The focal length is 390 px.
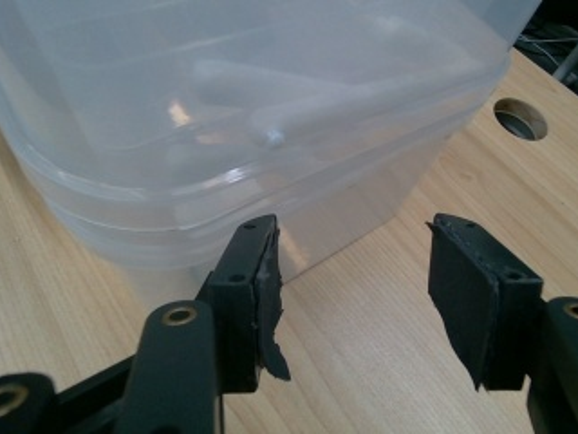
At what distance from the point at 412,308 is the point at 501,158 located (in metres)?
0.153

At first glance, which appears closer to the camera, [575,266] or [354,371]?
[354,371]

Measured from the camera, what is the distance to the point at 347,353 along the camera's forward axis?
0.201 metres

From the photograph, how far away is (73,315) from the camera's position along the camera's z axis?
198 mm

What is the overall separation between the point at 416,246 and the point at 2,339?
218 millimetres

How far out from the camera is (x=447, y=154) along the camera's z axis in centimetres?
28.5

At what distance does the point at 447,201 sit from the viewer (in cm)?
26.1

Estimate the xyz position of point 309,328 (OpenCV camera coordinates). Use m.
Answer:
(0.011, 0.058, 0.206)

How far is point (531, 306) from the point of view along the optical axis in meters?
0.068

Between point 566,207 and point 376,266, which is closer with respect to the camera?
point 376,266

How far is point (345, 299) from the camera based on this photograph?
217mm

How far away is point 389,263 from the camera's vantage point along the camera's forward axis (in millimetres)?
231

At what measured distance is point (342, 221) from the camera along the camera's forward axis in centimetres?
20.8

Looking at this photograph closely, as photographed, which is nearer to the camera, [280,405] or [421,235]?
[280,405]

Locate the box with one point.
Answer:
[214,109]

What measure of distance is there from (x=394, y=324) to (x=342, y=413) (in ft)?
0.178

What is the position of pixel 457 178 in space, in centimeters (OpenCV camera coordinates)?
(12.2, -2.8, 27.3)

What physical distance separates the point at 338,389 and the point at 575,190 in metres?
0.239
